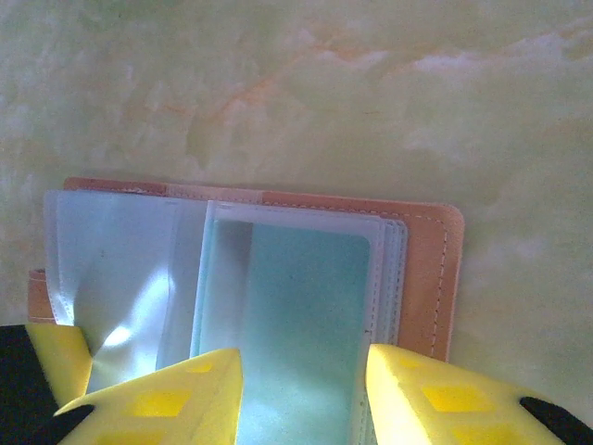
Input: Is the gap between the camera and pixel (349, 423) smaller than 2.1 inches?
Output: no
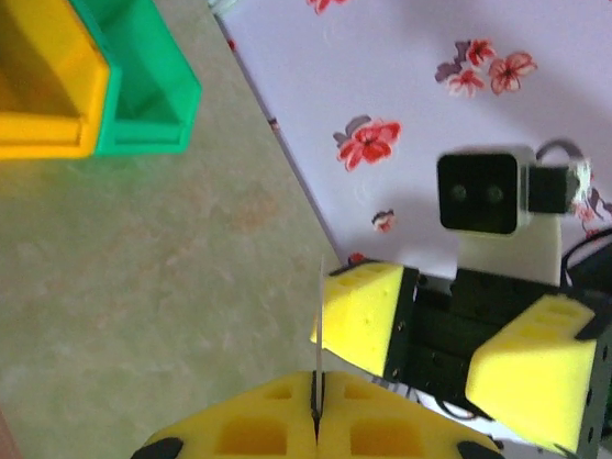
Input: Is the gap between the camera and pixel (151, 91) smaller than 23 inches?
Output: yes
